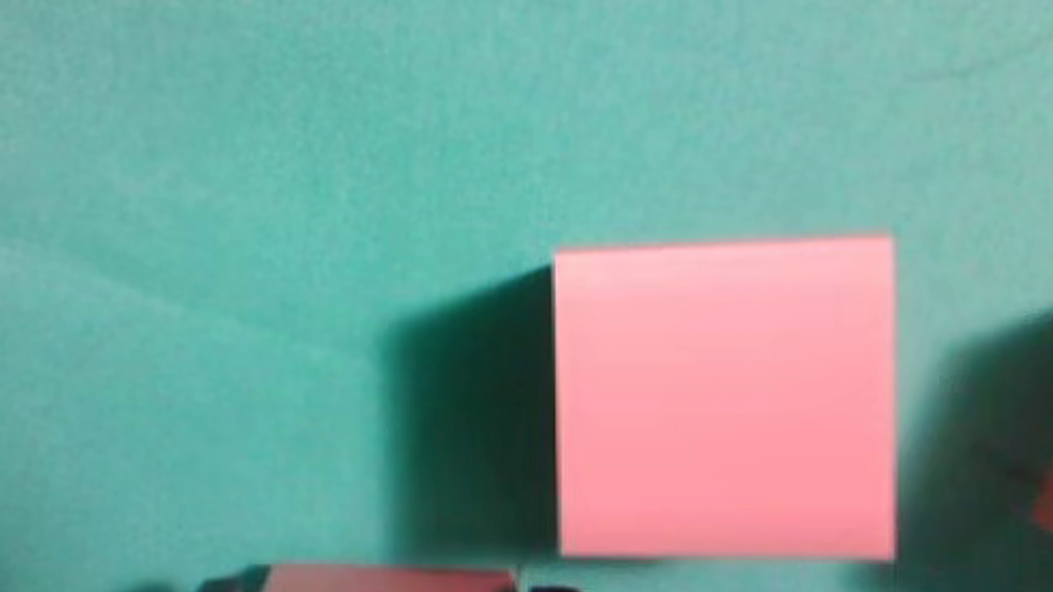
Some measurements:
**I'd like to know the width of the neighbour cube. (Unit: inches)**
1.2 inches

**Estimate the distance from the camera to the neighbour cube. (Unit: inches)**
3.9 inches

